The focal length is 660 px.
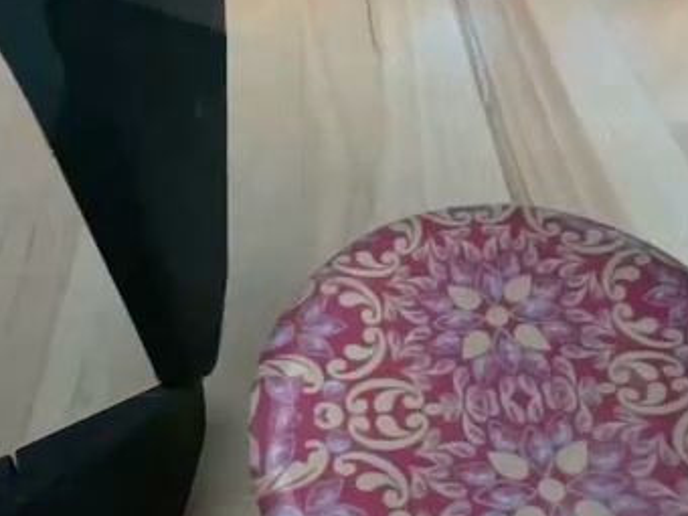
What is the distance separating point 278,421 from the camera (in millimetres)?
76

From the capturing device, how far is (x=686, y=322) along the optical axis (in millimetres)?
79

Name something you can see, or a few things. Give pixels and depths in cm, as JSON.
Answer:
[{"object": "round red tin lid", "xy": [535, 430], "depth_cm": 7.1}]

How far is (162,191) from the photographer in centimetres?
8.4

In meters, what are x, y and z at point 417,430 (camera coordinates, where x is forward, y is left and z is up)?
(0.073, -0.008, -0.019)

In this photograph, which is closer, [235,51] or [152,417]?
[152,417]

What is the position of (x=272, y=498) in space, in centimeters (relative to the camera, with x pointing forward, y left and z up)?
(7.0, 0.8, -2.6)

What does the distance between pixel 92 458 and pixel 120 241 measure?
0.026 metres

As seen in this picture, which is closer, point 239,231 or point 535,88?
point 239,231

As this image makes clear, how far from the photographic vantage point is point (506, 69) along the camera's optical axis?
0.184 m

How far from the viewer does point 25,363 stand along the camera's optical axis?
0.121 meters

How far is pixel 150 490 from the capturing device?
8.8cm

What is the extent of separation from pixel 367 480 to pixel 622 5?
195mm

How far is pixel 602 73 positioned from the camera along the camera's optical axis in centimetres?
18.3

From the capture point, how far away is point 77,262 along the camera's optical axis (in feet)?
0.449

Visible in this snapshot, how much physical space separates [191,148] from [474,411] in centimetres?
5.0

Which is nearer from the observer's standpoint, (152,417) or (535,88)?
(152,417)

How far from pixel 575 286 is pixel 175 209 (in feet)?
0.175
